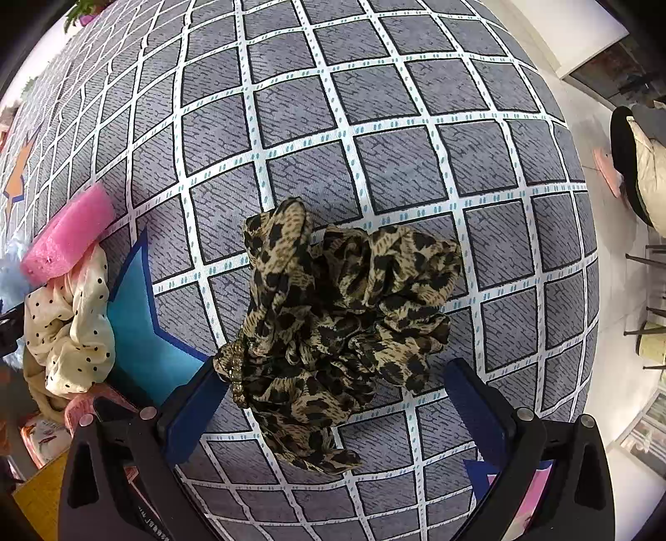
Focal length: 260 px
distance from camera to the spot at (319, 112)?
85 millimeters

From the camera, how far is the spot at (542, 263)?
90 millimeters

The spot at (225, 116) — depth?
85 millimeters

